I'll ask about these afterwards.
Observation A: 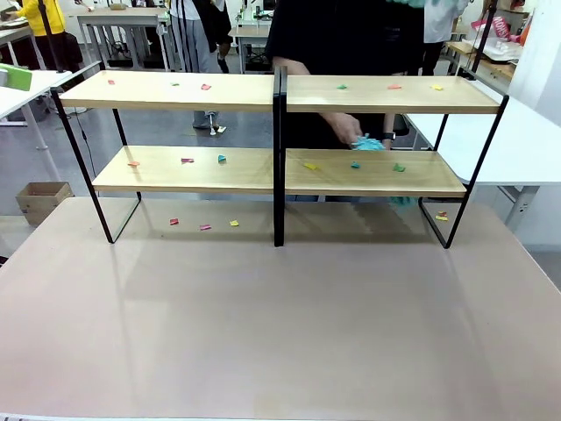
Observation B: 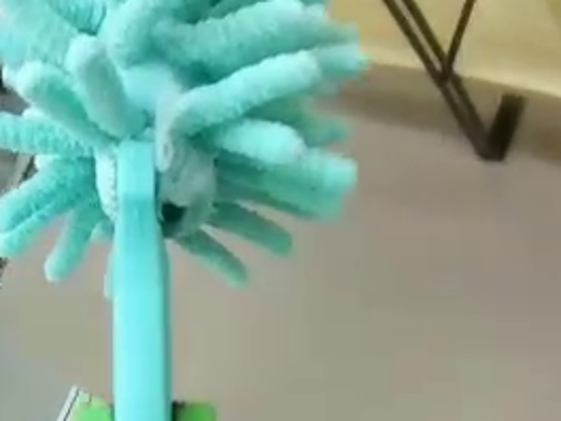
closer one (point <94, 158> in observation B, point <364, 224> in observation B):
Point <94, 158> in observation B.
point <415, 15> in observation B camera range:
54 cm.
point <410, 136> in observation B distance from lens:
80 cm.
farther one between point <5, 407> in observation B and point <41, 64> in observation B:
Point <5, 407> in observation B.
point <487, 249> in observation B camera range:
71 cm.
